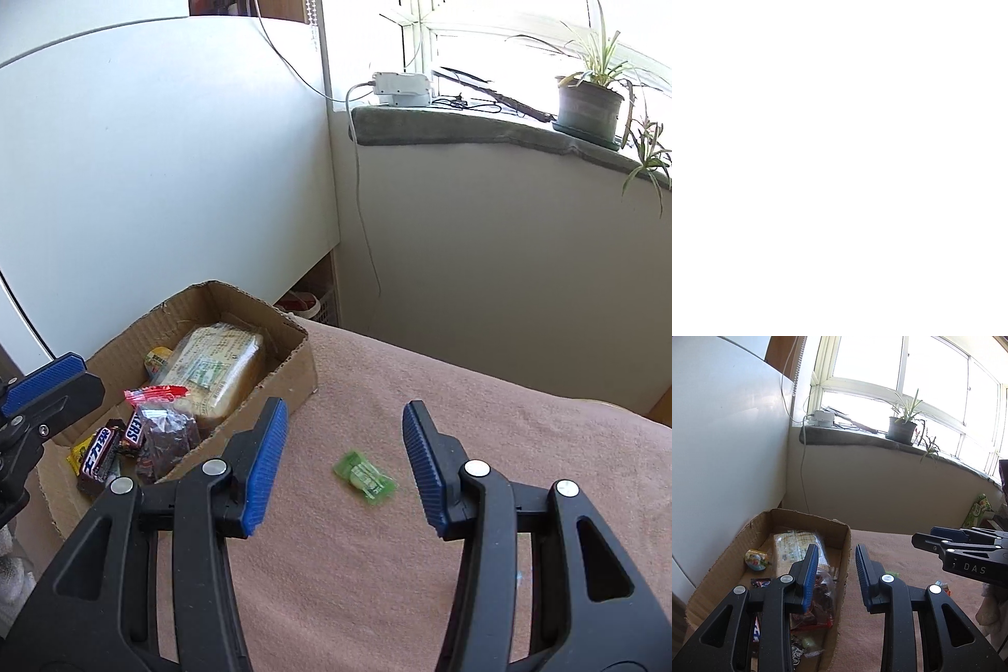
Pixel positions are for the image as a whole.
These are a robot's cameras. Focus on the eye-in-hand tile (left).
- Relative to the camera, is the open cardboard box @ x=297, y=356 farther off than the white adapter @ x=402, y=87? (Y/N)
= N
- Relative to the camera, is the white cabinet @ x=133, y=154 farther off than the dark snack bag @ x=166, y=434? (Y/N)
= Y
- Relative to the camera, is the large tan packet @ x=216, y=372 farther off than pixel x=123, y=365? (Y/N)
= N
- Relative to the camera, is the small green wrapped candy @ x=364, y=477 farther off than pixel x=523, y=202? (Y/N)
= N
